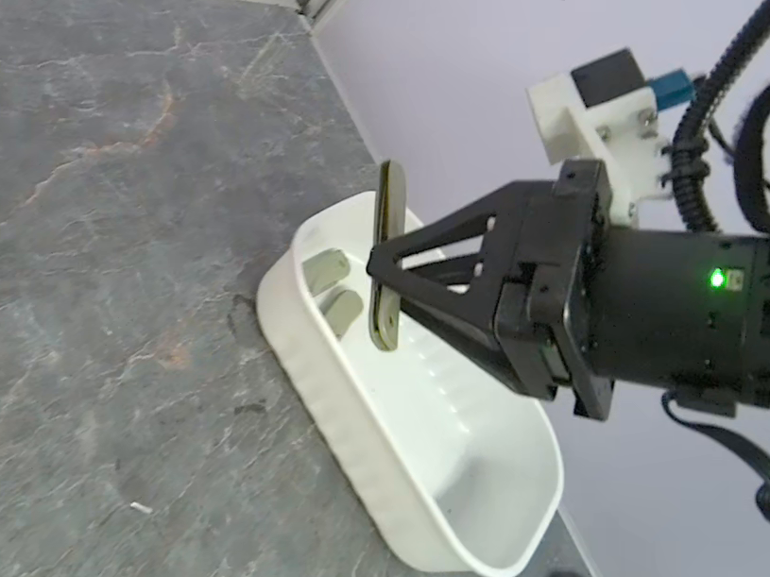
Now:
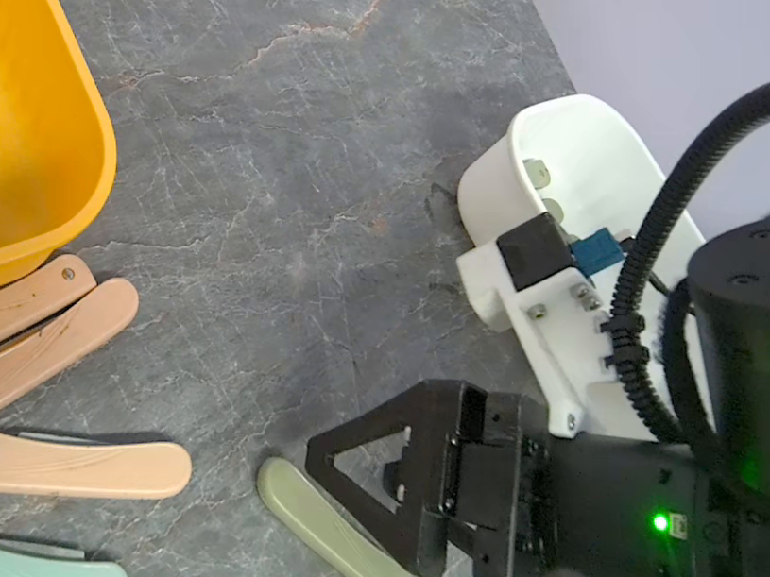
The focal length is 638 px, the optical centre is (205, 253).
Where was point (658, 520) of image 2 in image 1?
moved
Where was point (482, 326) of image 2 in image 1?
[290, 440]
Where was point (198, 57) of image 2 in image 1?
out of view
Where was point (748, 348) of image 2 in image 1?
moved
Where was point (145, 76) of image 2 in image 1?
out of view
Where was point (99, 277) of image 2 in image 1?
out of view
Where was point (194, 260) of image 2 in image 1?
out of view
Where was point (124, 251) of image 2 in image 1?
out of view
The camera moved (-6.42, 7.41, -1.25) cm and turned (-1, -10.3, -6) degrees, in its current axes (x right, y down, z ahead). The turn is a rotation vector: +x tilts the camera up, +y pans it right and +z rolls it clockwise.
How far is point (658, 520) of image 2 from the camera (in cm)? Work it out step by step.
In image 1: it moved, so can't triangulate
Depth ≈ 18.6 cm
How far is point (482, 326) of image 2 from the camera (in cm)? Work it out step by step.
In image 1: (290, 440)
Lens distortion: small, but non-square pixels can throw off triangulation
Depth ≈ 42.5 cm
